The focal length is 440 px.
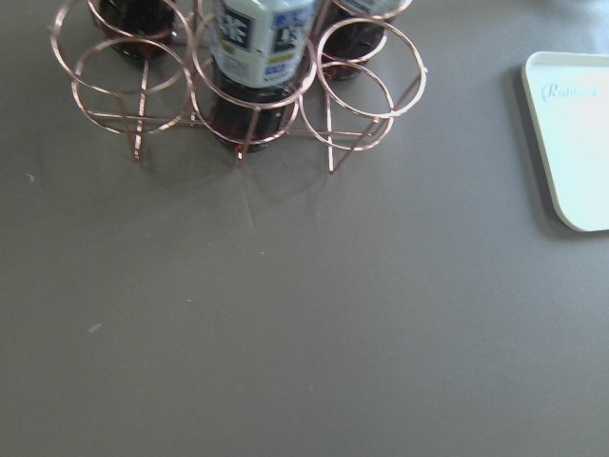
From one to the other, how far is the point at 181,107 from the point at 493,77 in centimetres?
35.4

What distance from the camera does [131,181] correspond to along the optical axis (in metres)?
0.39

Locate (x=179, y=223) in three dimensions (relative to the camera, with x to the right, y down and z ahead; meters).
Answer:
(-0.109, -0.007, 0.386)

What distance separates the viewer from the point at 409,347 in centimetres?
40.4

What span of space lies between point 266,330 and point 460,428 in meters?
0.20

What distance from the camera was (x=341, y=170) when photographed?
17.19 inches

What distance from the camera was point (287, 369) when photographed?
37.4 cm

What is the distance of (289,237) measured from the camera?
1.331 ft

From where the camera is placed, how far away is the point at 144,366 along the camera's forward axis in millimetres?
348

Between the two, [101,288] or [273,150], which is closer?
[101,288]

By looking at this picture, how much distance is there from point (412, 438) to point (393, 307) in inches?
4.42

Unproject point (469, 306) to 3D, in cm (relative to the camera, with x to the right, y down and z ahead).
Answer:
(15.9, 7.3, 42.9)

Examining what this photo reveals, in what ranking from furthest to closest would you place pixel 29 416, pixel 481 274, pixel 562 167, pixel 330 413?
1. pixel 562 167
2. pixel 481 274
3. pixel 330 413
4. pixel 29 416

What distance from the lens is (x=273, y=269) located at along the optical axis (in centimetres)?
39.4

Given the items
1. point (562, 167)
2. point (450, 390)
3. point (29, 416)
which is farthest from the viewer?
point (562, 167)

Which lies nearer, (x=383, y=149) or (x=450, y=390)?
(x=450, y=390)

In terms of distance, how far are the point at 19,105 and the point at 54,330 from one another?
198 mm

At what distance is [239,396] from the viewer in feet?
1.18

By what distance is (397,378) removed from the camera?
394 mm

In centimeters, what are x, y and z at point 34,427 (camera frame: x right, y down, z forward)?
(-19.7, 14.3, 32.0)

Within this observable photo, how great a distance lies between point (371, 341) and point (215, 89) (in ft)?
0.82

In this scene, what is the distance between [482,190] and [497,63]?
168 mm

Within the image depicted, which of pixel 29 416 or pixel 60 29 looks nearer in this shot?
pixel 29 416
